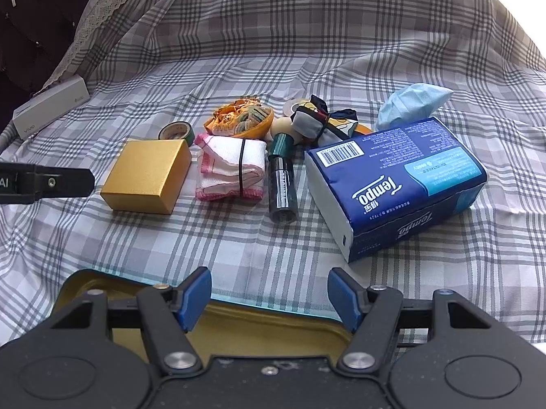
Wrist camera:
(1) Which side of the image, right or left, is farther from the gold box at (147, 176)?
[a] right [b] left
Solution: a
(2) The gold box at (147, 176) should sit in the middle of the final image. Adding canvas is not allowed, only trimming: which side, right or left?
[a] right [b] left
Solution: a
